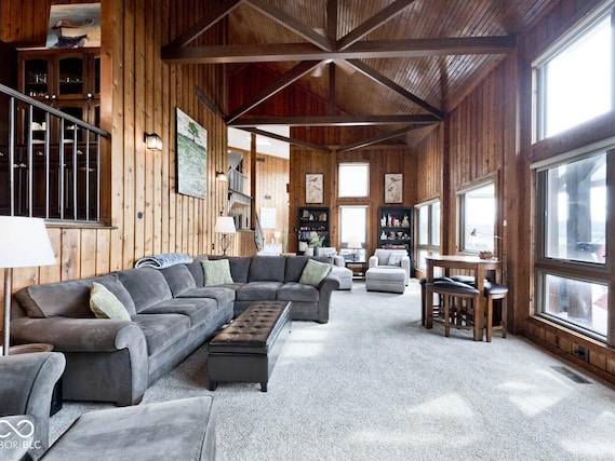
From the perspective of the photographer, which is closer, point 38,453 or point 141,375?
point 38,453

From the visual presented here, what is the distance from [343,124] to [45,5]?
191 inches

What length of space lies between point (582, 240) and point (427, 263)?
5.27ft

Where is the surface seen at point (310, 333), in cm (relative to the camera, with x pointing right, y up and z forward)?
(5, -124, 373)

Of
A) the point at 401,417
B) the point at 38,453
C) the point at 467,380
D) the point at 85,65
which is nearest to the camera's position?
the point at 38,453

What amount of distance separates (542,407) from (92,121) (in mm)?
5473

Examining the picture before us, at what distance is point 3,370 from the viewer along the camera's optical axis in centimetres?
143

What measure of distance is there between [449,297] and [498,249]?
3.69 ft

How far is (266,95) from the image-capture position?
6.07 m

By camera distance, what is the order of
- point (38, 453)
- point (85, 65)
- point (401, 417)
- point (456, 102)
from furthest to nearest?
point (456, 102), point (85, 65), point (401, 417), point (38, 453)

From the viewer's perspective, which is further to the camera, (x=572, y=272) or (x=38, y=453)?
(x=572, y=272)

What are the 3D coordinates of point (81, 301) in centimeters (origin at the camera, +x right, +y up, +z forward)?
(-183, -58, 259)

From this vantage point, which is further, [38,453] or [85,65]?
[85,65]

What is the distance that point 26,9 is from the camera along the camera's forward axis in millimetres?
4117

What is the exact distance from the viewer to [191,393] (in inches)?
92.4

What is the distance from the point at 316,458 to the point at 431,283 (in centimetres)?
276

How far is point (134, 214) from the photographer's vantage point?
3843 millimetres

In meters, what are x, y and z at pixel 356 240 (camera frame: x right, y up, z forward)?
(1.32, -0.26, 8.24)

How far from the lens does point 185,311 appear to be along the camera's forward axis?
9.83 feet

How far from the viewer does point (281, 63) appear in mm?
7765

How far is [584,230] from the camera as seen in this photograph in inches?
114

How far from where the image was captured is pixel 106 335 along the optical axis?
6.76 ft

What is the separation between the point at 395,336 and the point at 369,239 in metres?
5.48
